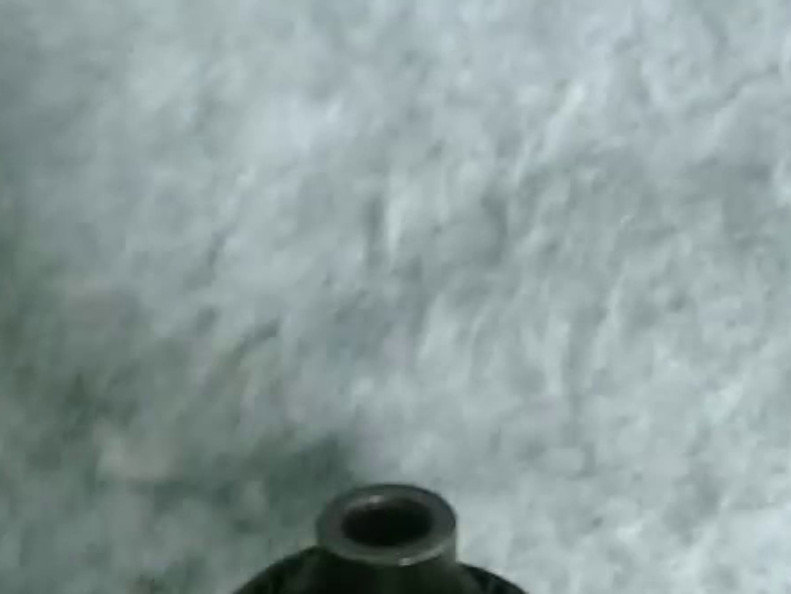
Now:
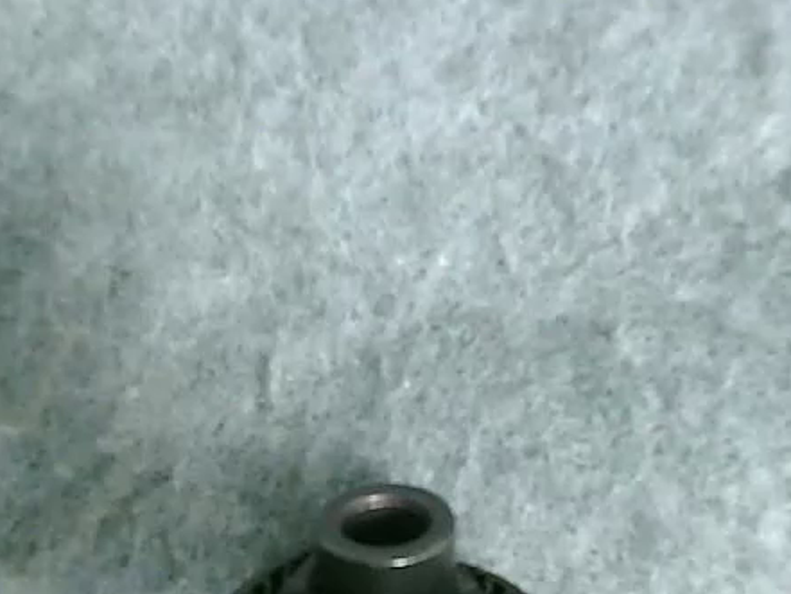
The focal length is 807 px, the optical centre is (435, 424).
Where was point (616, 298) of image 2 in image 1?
[780, 135]
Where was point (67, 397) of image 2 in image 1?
[163, 240]
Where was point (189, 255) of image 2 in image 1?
[294, 78]
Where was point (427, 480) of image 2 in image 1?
[560, 335]
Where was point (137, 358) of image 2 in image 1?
[239, 197]
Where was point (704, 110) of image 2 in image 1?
out of view
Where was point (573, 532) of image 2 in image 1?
[713, 390]
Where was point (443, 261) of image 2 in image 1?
[587, 88]
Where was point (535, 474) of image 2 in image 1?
[677, 330]
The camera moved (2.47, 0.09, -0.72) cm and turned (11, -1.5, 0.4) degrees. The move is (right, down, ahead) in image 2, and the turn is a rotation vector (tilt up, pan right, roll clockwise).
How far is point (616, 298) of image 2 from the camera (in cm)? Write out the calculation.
Same point in image 1: (780, 135)
Lens distortion: small
With the camera's turn undone = (780, 135) rotated by (-11, 1.5, -0.4) degrees = (786, 296)
Shift in x = 786 - 616 = 170 px
Pixels from centre = 786 - 435 = 351 px
Depth = (focal length * move right - pixels from centre * move ahead) / shift = (807 * 2.47 - 351 * (-0.72)) / 170 = (1993.29 - (-252.72)) / 170 = 2246.01 / 170 = 13.2 cm
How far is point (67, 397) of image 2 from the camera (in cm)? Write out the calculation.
Same point in image 1: (163, 240)
Lens distortion: small
With the camera's turn undone = (163, 240) rotated by (-11, 1.5, -0.4) degrees = (192, 401)
Shift in x = 192 - 67 = 125 px
Pixels from centre = 192 - 435 = -243 px
Depth = (focal length * move right - pixels from centre * move ahead) / shift = (807 * 2.47 - (-243) * (-0.72)) / 125 = (1993.29 - 174.96) / 125 = 1818.33 / 125 = 14.5 cm
